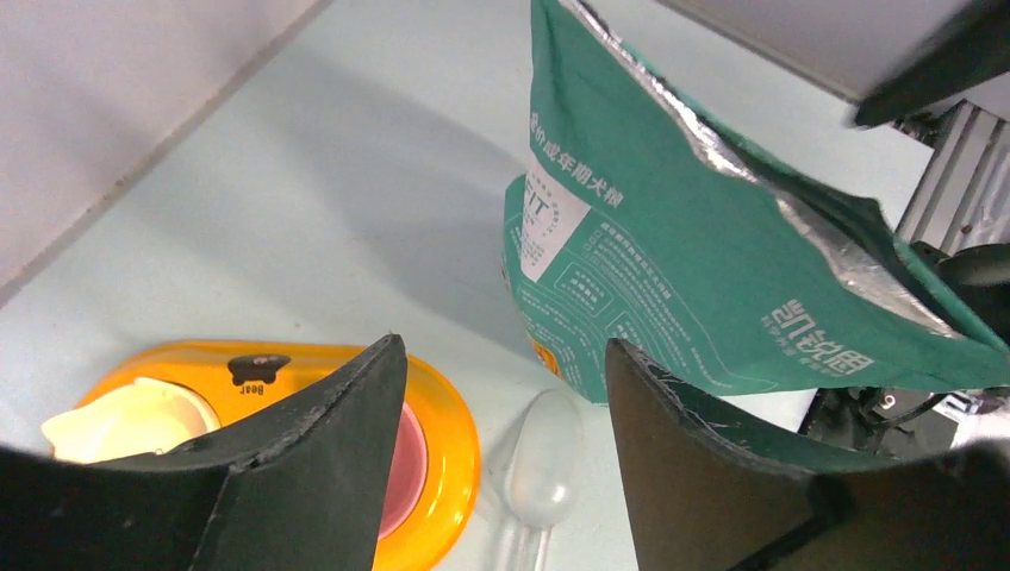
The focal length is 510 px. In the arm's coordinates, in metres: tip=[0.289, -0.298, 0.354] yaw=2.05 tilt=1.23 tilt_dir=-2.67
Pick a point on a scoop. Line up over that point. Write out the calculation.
Scoop: pixel (541, 476)
Spot straight below the gripper: (499, 432)
Error right in the image ≈ 0.038 m
Error up in the image ≈ -0.039 m
Image right, in the arm's axes = (cos(yaw), sin(yaw)) = (cos(2.05), sin(2.05)) = (-0.461, 0.887)
Image up, in the arm's axes = (-sin(yaw), cos(yaw)) = (-0.887, -0.461)
Move = error right * image right + error up * image up = 0.038 * (-0.461, 0.887) + (-0.039) * (-0.887, -0.461) = (0.017, 0.052) m
New position = tip + move = (0.289, -0.298) + (0.017, 0.052) = (0.306, -0.246) m
Distance to move = sqrt(0.017^2 + 0.052^2) = 0.055 m
Already lined up (within 0.02 m)? 0.055 >= 0.02, so no
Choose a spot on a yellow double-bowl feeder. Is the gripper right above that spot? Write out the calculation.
Yellow double-bowl feeder: pixel (191, 386)
Spot straight below the gripper: (499, 432)
Error right in the image ≈ -0.267 m
Error up in the image ≈ 0.036 m
Image right, in the arm's axes = (cos(yaw), sin(yaw)) = (cos(2.05), sin(2.05)) = (-0.461, 0.887)
Image up, in the arm's axes = (-sin(yaw), cos(yaw)) = (-0.887, -0.461)
Move = error right * image right + error up * image up = -0.267 * (-0.461, 0.887) + 0.036 * (-0.887, -0.461) = (0.091, -0.253) m
New position = tip + move = (0.289, -0.298) + (0.091, -0.253) = (0.380, -0.551) m
Distance to move = sqrt(0.091^2 + (-0.253)^2) = 0.269 m
Lined up (within 0.02 m)? 0.269 >= 0.02, so no
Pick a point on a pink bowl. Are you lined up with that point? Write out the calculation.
Pink bowl: pixel (409, 470)
Spot straight below the gripper: (499, 432)
Error right in the image ≈ -0.077 m
Error up in the image ≈ -0.033 m
Image right, in the arm's axes = (cos(yaw), sin(yaw)) = (cos(2.05), sin(2.05)) = (-0.461, 0.887)
Image up, in the arm's axes = (-sin(yaw), cos(yaw)) = (-0.887, -0.461)
Move = error right * image right + error up * image up = -0.077 * (-0.461, 0.887) + (-0.033) * (-0.887, -0.461) = (0.065, -0.053) m
New position = tip + move = (0.289, -0.298) + (0.065, -0.053) = (0.354, -0.351) m
Distance to move = sqrt(0.065^2 + (-0.053)^2) = 0.084 m
Lined up (within 0.02 m)? 0.084 >= 0.02, so no
